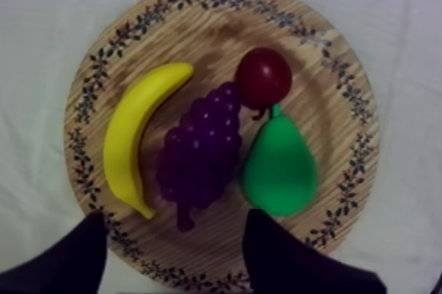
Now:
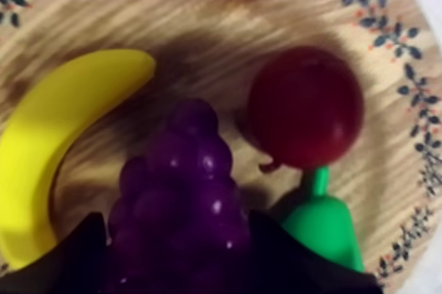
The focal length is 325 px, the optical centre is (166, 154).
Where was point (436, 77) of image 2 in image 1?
[344, 53]
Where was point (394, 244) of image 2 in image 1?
[350, 161]
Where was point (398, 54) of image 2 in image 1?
[315, 46]
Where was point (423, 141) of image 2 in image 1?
[347, 90]
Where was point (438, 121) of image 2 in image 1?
[353, 77]
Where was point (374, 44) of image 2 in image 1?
[301, 43]
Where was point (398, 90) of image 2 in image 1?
[321, 64]
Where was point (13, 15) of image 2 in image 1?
[119, 51]
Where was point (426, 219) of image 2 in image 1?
[368, 141]
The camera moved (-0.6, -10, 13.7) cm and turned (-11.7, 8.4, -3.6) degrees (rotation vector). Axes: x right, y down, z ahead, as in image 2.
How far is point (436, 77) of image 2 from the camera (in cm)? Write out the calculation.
In image 1: (344, 53)
Lens distortion: too large to triangulate
Depth by eye ≈ 12.3 cm
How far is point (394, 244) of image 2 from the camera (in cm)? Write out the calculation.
In image 1: (350, 161)
Lens distortion: too large to triangulate
Depth by eye ≈ 16.0 cm
